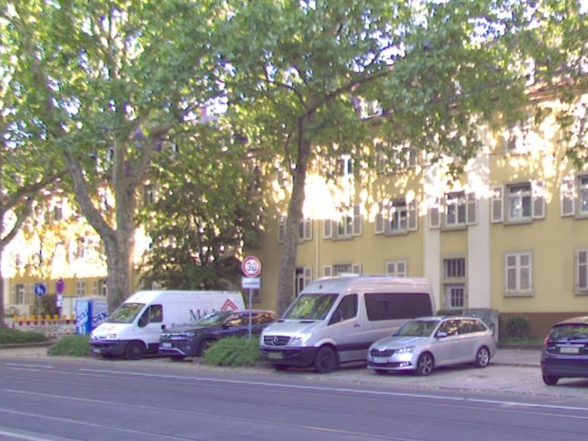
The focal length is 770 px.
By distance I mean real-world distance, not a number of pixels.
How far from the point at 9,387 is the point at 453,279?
2103cm

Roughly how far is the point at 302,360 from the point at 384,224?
17.7m

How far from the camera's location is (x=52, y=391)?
51.0 feet

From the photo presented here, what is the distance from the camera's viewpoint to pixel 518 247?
1221 inches

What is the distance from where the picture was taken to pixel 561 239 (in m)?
29.6

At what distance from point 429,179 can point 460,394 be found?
20.9 metres

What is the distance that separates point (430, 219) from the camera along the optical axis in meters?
34.4

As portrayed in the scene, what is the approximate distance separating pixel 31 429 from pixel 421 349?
424 inches

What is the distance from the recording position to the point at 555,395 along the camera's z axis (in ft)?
47.0

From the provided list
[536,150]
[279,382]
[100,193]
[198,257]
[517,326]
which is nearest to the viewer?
[279,382]

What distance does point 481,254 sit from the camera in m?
32.2

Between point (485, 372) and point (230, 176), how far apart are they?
17686mm

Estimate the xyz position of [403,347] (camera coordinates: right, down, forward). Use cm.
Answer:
(272, 306, 1884)

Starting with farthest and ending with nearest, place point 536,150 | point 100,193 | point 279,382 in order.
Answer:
point 100,193 > point 536,150 > point 279,382

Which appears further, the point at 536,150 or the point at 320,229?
the point at 320,229

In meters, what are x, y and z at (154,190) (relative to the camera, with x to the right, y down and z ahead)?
(-8.68, -1.79, 52.11)

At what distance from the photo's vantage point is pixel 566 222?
29441 millimetres

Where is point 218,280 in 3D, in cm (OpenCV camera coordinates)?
(-378, 307, 4119)

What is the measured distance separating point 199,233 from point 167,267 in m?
6.68

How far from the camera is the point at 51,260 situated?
59707 millimetres

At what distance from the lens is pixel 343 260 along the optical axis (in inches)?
1515

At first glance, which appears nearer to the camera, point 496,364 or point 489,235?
point 496,364

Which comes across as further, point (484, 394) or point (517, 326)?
point (517, 326)
